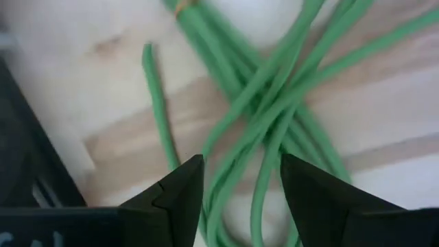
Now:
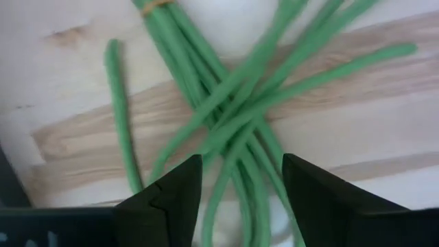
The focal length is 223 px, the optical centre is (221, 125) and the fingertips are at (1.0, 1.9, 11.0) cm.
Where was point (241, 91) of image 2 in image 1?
[278, 76]
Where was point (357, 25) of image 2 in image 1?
out of view
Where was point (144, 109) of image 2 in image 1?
[183, 106]
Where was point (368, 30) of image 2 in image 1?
out of view
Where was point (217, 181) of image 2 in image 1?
[261, 170]
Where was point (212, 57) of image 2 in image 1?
[246, 46]
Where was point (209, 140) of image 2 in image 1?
[251, 128]
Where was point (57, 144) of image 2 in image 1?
[106, 147]
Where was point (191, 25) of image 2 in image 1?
[222, 18]
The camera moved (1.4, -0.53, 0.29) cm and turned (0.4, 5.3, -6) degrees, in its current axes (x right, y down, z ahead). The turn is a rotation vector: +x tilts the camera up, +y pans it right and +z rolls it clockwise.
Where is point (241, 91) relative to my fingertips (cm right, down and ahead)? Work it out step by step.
Match in image 1: (278, 76)
Lens distortion: small
Without the rotation = (278, 76) rotated by (-0.4, -5.3, 6) degrees = (261, 84)
Parallax in x = 261 - 241 = 20 px
Pixels from centre = 261 - 221 = 40 px
Depth = (focal length · move right - pixels from centre · move ahead) / parallax = (223 · 1.4 - 40 · 0.29) / 20 = (312.2 - 11.6) / 20 = 300.6 / 20 = 15.0 cm
Right of the camera = (x - centre x) · depth / focal length = (241 - 221) · 15.0 / 223 = 1.3 cm
Down from the camera = (y - centre y) · depth / focal length = (91 - 125) · 15.0 / 223 = -2.3 cm
Offset = (right, down, depth) - fingertips = (1.3, -2.3, 15.0) - (1.0, 1.9, 11.0) = (0.3, -4.2, 4.0) cm
Would the fingertips close on that exact spot? no
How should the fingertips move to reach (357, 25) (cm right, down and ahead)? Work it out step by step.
Match in image 1: out of view, so can't triangulate
Depth ≈ 13.6 cm
Right of the camera = (x - centre x) · depth / focal length = (357 - 221) · 13.6 / 223 = 8.3 cm
Down from the camera = (y - centre y) · depth / focal length = (25 - 125) · 13.6 / 223 = -6.1 cm
Offset = (right, down, depth) - fingertips = (8.3, -6.1, 13.6) - (1.0, 1.9, 11.0) = (7.3, -8.0, 2.6) cm
Would the fingertips close on that exact spot? no
